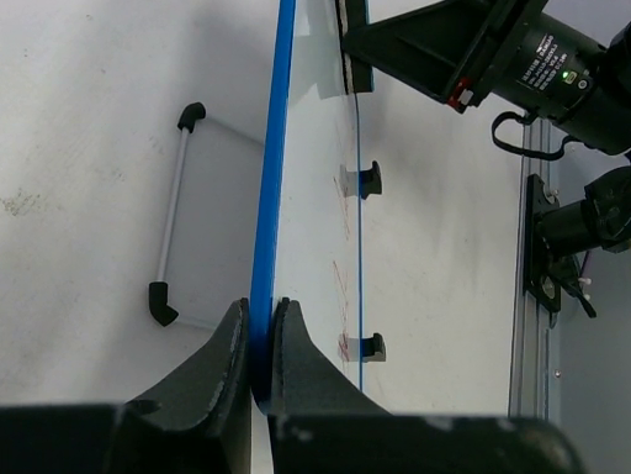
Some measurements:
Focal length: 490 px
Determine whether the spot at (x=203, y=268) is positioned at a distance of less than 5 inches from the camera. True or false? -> false
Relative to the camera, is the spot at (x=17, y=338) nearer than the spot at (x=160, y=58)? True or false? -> true
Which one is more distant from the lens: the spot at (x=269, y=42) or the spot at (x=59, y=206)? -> the spot at (x=269, y=42)
